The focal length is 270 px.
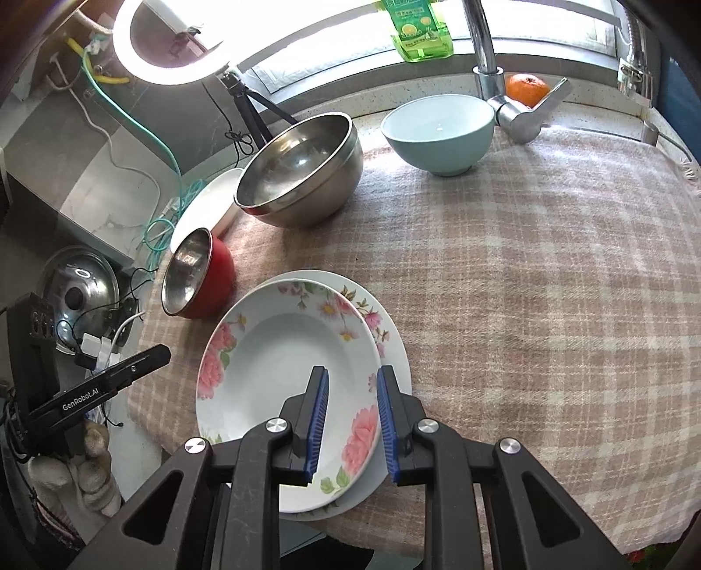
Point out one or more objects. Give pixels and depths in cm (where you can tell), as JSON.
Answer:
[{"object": "orange", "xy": [528, 87]}, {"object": "white plate", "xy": [210, 205], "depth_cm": 43.0}, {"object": "light blue bowl", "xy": [437, 132], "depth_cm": 22.8}, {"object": "red-sided steel bowl", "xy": [192, 272], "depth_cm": 31.7}, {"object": "larger steel bowl", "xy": [302, 171]}, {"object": "pot lid", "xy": [78, 289]}]

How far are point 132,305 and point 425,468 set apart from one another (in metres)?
0.73

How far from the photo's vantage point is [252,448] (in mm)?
66

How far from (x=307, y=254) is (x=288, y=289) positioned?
65 mm

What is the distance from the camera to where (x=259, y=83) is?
0.44 meters

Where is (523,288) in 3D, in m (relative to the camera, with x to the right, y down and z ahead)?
(0.127, -0.012, 0.172)

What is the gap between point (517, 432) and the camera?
0.457 feet

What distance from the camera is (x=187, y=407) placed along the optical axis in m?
0.27

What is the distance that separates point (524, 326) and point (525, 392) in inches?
1.81

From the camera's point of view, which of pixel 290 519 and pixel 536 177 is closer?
pixel 290 519

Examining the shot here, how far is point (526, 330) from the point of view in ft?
0.53

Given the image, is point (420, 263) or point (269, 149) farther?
point (269, 149)

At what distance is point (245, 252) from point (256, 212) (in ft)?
0.34

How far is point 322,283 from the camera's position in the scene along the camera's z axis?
216 millimetres

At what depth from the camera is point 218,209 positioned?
0.42m

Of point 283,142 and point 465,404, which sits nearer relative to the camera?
point 465,404

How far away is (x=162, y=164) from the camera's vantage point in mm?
568

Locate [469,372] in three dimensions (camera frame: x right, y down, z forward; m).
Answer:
(0.079, 0.046, 0.168)
